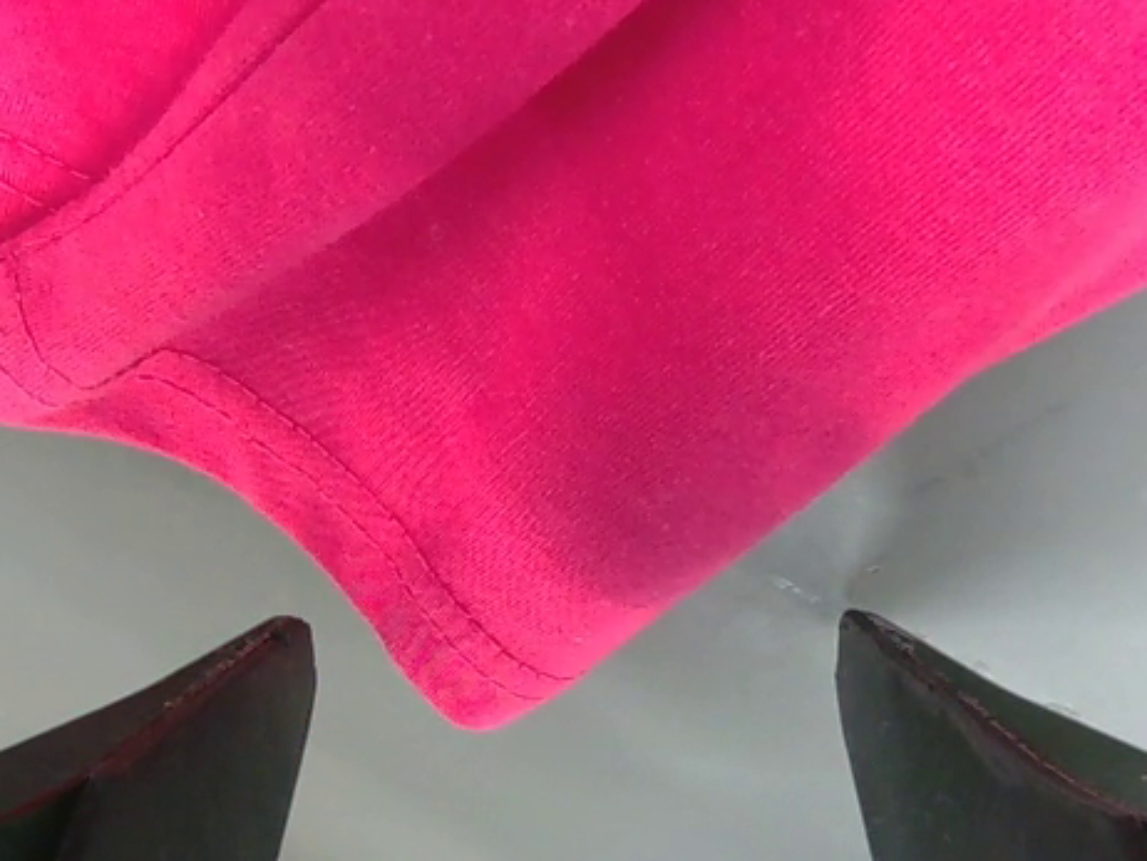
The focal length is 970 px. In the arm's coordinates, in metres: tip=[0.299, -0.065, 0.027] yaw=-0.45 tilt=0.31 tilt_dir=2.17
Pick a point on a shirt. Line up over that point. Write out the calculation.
Shirt: at (477, 661)
Where the gripper would land: (570, 637)
Gap right in the picture ≈ -0.007 m
Gap up in the picture ≈ 0.011 m (measured in the arm's xy plane; from this camera angle, the point appears below the landing spot)
Picture right, in the arm's axes = (cos(yaw), sin(yaw)) = (cos(-0.45), sin(-0.45)) = (0.900, -0.435)
Picture up, in the arm's axes = (-sin(yaw), cos(yaw)) = (0.435, 0.900)
Move = gap right * picture right + gap up * picture up = -0.007 * (0.900, -0.435) + 0.011 * (0.435, 0.900) = (-0.002, 0.013) m
Target = tip + move = (0.299, -0.065) + (-0.002, 0.013) = (0.297, -0.052) m
Distance to move = sqrt((-0.002)^2 + 0.013^2) = 0.013 m
Lined up to begin with (within 0.02 m)? 0.013 < 0.02, so yes
